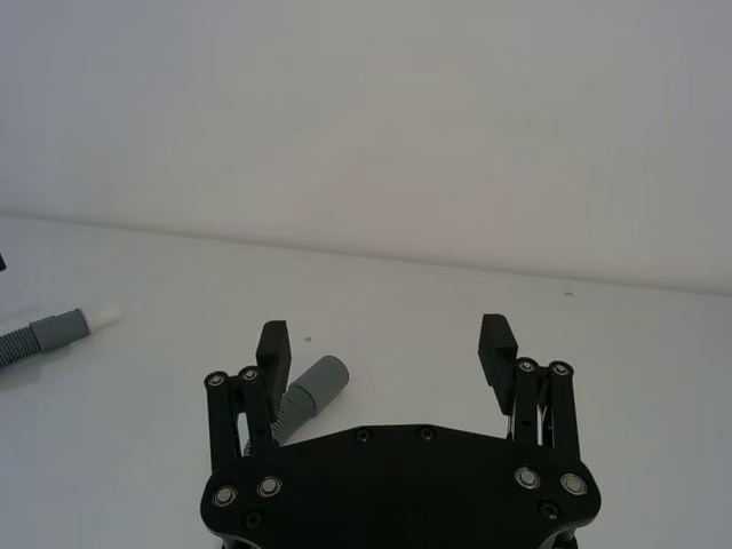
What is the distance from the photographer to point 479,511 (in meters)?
0.102

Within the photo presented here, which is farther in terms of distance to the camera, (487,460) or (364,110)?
(364,110)

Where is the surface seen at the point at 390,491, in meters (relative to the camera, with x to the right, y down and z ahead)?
(0.007, 0.052, 0.108)

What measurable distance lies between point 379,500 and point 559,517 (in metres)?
0.041

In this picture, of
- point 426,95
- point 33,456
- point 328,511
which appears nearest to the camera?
point 328,511

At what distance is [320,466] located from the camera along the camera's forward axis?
115 millimetres

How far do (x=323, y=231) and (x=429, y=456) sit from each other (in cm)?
48.2

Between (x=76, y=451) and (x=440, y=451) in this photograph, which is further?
(x=76, y=451)

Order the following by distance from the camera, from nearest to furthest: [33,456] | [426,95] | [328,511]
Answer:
[328,511]
[33,456]
[426,95]

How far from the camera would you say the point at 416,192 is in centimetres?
52.6

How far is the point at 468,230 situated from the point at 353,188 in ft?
0.479

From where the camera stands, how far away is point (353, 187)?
536mm

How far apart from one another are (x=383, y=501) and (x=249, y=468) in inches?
1.38

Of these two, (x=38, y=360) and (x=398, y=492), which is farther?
(x=38, y=360)

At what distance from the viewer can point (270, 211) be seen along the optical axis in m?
0.579

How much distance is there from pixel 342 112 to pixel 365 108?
0.026 meters

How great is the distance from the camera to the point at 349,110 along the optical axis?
485 millimetres

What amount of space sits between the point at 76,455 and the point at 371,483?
312 mm

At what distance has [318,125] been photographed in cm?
50.2

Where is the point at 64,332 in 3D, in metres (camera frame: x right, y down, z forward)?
(-0.280, 0.054, 0.418)

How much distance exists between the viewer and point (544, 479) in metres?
0.108

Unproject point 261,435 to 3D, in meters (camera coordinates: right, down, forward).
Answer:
(-0.031, 0.048, 0.134)

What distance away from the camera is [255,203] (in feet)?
1.894
